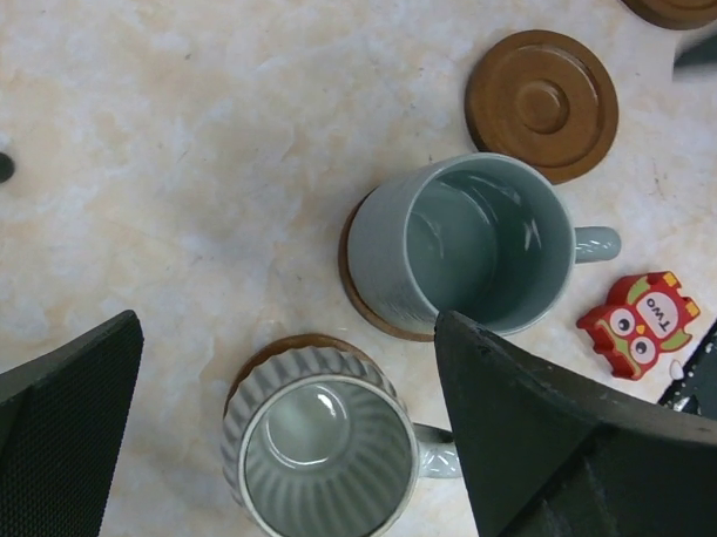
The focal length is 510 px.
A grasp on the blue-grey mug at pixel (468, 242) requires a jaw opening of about 11.4 cm.
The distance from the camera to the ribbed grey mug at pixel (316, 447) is 30.9 cm.
